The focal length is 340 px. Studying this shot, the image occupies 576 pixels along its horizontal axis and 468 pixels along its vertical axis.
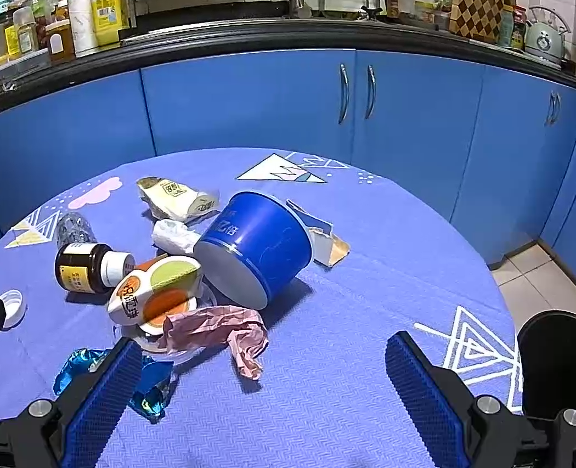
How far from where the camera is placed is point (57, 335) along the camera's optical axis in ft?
0.749

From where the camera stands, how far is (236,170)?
0.456 metres

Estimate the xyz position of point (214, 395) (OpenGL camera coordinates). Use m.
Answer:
(-0.048, -0.108, -0.204)

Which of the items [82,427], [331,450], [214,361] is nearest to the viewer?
[82,427]

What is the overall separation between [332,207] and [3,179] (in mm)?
584

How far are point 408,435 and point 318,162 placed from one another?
0.378m

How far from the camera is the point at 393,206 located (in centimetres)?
39.1

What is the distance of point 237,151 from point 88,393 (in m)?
0.467

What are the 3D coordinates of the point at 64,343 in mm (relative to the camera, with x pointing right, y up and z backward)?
(-184, -90, -223)

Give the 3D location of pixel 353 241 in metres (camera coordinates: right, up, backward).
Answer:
(0.066, -0.008, -0.337)

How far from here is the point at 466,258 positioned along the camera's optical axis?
316mm

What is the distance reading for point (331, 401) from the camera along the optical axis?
202 mm

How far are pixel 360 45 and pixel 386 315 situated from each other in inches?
19.76

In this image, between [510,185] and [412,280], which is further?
[510,185]

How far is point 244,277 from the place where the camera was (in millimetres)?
230

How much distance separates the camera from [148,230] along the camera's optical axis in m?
0.347

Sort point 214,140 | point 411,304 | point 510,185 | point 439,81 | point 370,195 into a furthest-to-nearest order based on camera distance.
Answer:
point 510,185 → point 439,81 → point 214,140 → point 370,195 → point 411,304

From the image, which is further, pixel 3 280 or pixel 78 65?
pixel 78 65

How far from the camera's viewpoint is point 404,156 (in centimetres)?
72.8

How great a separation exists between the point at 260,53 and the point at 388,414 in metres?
0.525

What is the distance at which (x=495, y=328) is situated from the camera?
24.4 cm
